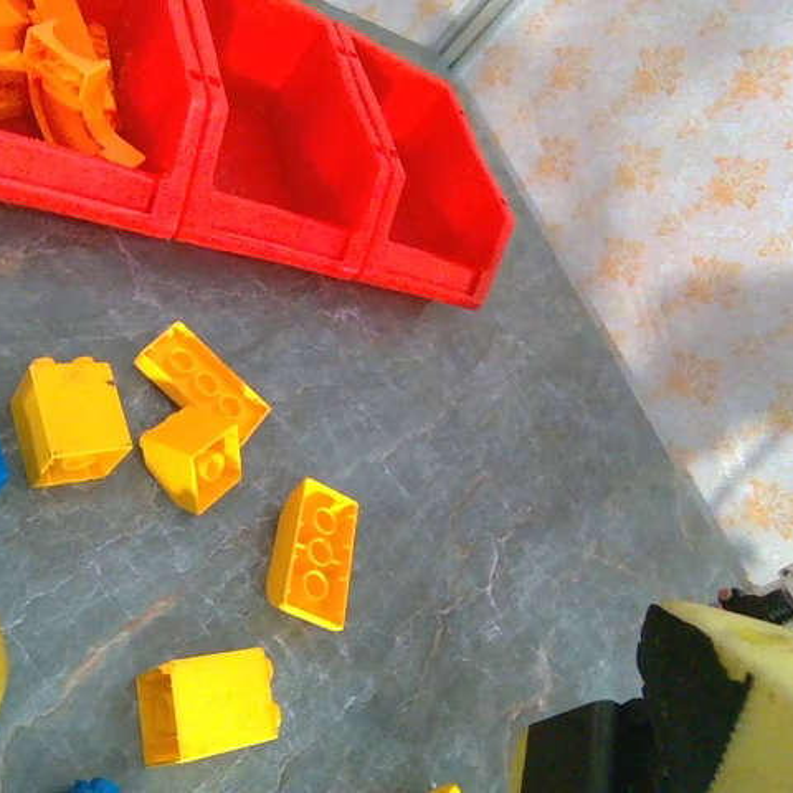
**Question:** In a top-to-bottom list of what's in the photo, would the yellow lego at (205, 706) be placed ahead of the yellow brick at (175, 362)?
(A) no
(B) yes
**Answer:** (A)

**Question:** If this photo were cropped to just its left half, would most of the yellow lego at (205, 706) survive the crop?
(A) no
(B) yes
**Answer:** (B)

**Question:** To keep clear of the yellow brick at (175, 362), which way should the gripper head, left or right, from the camera's view?
(A) left
(B) right
**Answer:** (B)

**Question:** Seen from the camera, in which direction would pushing the yellow block at (308, 585) sideways never bring it nearer to the yellow brick at (175, 362): left or right?
(A) right
(B) left
**Answer:** (A)

